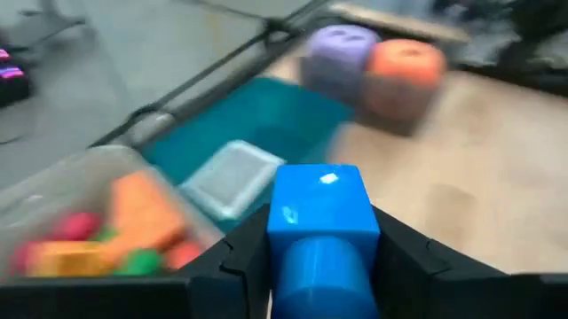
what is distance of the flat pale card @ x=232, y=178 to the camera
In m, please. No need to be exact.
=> 0.31m.
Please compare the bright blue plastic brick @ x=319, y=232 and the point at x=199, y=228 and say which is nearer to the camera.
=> The bright blue plastic brick @ x=319, y=232.
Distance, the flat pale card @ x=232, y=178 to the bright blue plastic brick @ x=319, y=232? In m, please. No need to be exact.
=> 0.24m.
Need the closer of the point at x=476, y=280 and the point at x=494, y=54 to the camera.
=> The point at x=476, y=280.
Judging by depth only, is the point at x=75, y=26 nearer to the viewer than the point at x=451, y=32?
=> No.
